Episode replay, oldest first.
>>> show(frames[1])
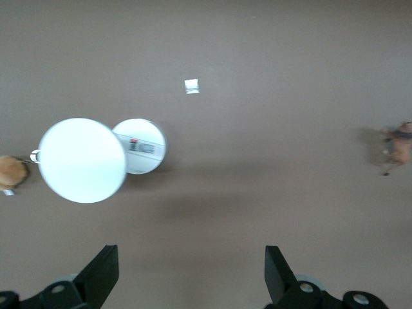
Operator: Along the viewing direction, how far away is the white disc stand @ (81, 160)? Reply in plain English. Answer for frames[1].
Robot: Measured from the camera, the white disc stand @ (81, 160) is 33.2 cm away.
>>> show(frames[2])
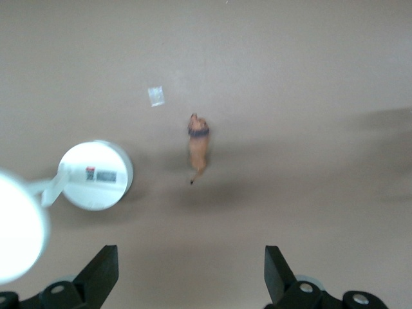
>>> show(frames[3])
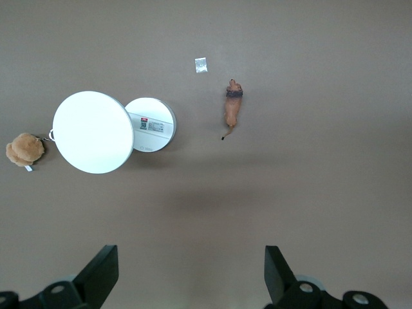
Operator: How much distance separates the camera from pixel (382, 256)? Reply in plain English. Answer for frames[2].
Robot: The camera depth at pixel (382, 256) is 50.6 cm.
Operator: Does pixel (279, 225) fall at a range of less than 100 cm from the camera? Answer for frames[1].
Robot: yes
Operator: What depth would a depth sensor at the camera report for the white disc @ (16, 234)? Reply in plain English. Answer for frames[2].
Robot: From the look of it, the white disc @ (16, 234) is 23.7 cm from the camera.
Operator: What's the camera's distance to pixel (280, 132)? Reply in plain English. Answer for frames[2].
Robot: From the look of it, pixel (280, 132) is 45.3 cm from the camera.
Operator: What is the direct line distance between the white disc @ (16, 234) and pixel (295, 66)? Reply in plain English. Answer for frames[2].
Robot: The direct distance between the white disc @ (16, 234) and pixel (295, 66) works out to 45.3 cm.
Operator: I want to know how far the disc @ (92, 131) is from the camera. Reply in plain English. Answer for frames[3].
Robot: Looking through the camera, the disc @ (92, 131) is about 34.8 cm away.
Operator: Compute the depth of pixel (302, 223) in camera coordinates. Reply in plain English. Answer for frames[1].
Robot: From where the picture was taken, pixel (302, 223) is about 59.8 cm away.
